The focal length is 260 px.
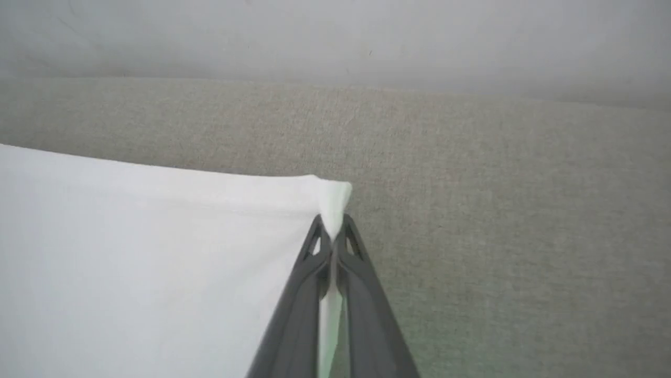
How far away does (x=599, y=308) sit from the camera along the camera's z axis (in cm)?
12.8

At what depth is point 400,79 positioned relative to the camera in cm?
30.0

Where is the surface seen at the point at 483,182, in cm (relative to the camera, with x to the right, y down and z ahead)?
(9.7, -0.3, 16.5)

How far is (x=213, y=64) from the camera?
31.0 cm

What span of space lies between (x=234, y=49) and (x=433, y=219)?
27.4 cm

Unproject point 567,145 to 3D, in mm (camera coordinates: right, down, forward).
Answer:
(164, -29, 175)

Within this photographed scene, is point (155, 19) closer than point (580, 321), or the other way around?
point (580, 321)

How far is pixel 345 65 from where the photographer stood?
292mm

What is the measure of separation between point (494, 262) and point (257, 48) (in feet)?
0.96

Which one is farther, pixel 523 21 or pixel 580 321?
pixel 523 21

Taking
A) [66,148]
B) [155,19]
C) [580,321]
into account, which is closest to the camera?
[580,321]

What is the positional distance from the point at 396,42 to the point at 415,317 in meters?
0.24

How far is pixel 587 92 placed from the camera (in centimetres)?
27.8

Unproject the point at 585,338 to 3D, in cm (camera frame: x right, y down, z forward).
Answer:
(12.7, 7.6, 12.2)

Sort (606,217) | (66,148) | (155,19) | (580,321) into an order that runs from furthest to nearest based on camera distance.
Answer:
(155,19), (66,148), (606,217), (580,321)

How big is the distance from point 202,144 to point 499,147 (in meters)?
0.22

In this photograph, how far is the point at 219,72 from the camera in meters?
0.32

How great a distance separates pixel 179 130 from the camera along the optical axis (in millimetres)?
200

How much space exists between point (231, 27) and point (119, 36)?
0.464ft

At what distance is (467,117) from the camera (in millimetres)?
179

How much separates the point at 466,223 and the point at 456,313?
5.1 cm

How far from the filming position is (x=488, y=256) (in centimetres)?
14.4

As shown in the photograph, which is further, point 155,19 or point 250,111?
point 155,19
